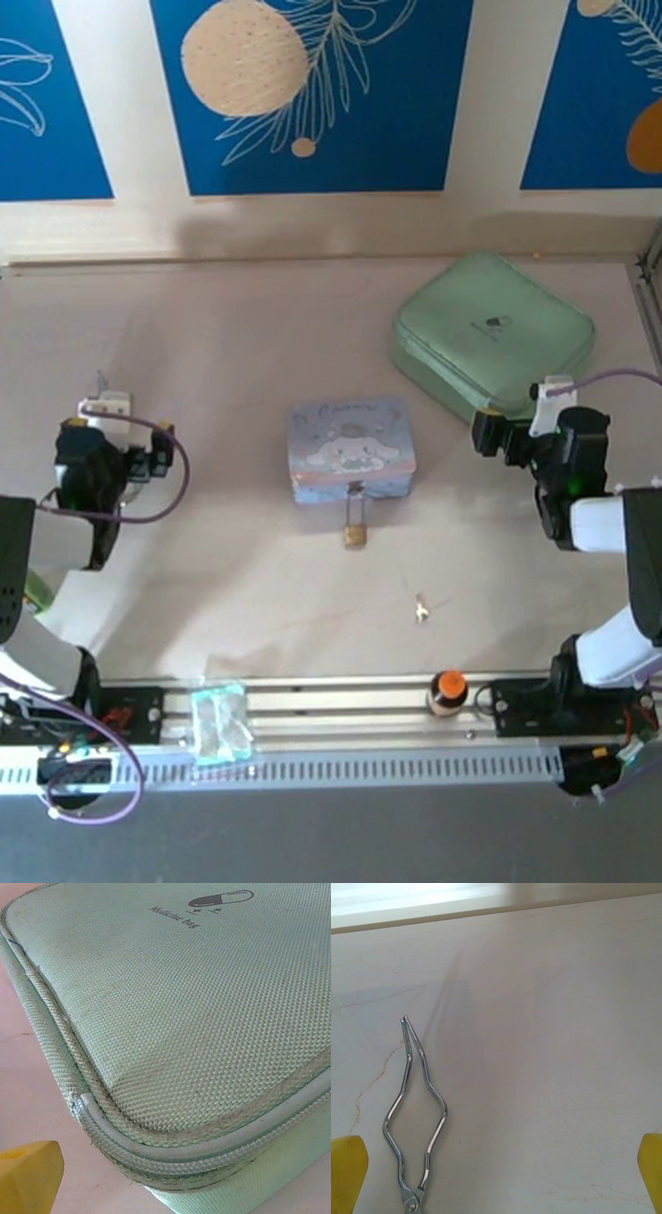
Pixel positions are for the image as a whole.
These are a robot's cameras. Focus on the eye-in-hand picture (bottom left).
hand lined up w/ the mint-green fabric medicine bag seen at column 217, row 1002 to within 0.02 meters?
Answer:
no
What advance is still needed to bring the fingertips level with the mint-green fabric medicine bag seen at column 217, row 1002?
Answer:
About 36 millimeters along the axis.
